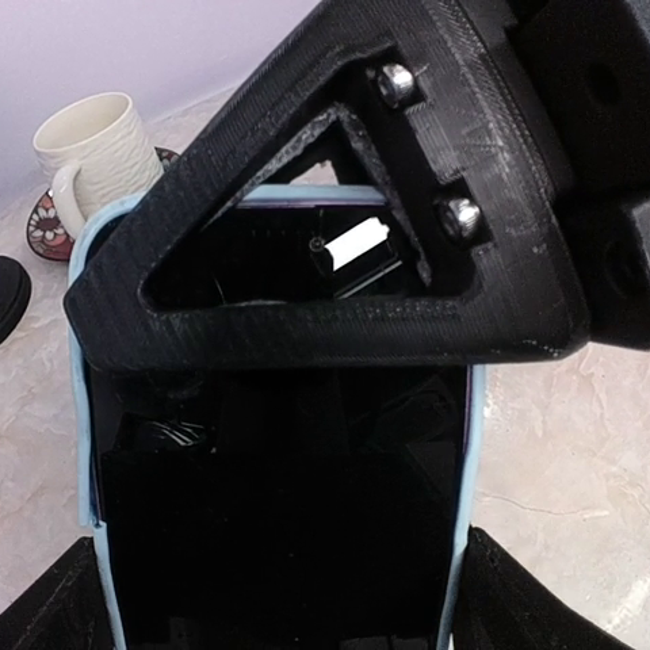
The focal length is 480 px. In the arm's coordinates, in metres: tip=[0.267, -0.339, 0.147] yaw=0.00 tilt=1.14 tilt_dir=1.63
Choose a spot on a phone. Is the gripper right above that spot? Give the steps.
Phone: at (272, 488)
Spot straight below the gripper: (279, 562)
Error right in the image: about 0.002 m
Error up in the image: about 0.010 m
Image right, in the arm's axes = (cos(yaw), sin(yaw)) = (cos(0.00), sin(0.00)) = (1.000, 0.000)
Image up, in the arm's axes = (-sin(yaw), cos(yaw)) = (0.000, 1.000)
Move = error right * image right + error up * image up = 0.002 * (1.000, 0.000) + 0.010 * (0.000, 1.000) = (0.002, 0.010) m
Target = tip + move = (0.267, -0.339) + (0.002, 0.010) = (0.269, -0.329) m
Distance to move = sqrt(0.002^2 + 0.010^2) = 0.010 m
Lined up (within 0.02 m)? 0.010 < 0.02, so yes
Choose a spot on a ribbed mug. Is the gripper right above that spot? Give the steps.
Ribbed mug: at (98, 149)
Spot straight below the gripper: (279, 562)
Error right in the image: about -0.140 m
Error up in the image: about 0.295 m
Image right, in the arm's axes = (cos(yaw), sin(yaw)) = (cos(0.00), sin(0.00)) = (1.000, 0.000)
Image up, in the arm's axes = (-sin(yaw), cos(yaw)) = (0.000, 1.000)
Move = error right * image right + error up * image up = -0.140 * (1.000, 0.000) + 0.295 * (0.000, 1.000) = (-0.140, 0.295) m
Target = tip + move = (0.267, -0.339) + (-0.140, 0.295) = (0.127, -0.044) m
Distance to move = sqrt((-0.140)^2 + 0.295^2) = 0.327 m
Lined up (within 0.02 m)? 0.327 >= 0.02, so no
